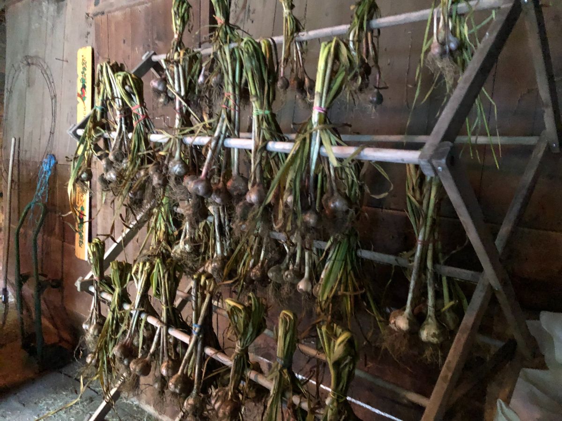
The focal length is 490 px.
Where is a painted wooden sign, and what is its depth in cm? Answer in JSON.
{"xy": [81, 114], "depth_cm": 260.1}
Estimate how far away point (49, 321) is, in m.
3.142
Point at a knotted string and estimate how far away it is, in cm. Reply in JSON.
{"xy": [43, 180], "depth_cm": 292.7}
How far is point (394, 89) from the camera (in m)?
1.581
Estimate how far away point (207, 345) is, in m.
1.499
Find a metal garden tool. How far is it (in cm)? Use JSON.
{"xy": [37, 286], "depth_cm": 271.7}
